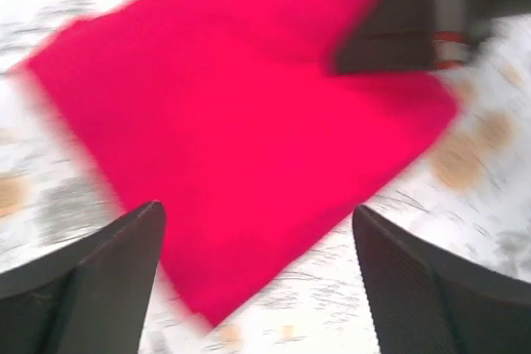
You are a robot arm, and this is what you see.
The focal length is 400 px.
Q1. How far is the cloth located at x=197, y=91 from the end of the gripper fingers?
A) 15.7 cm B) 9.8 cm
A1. A)

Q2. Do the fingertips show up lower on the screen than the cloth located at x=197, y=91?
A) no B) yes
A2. B)

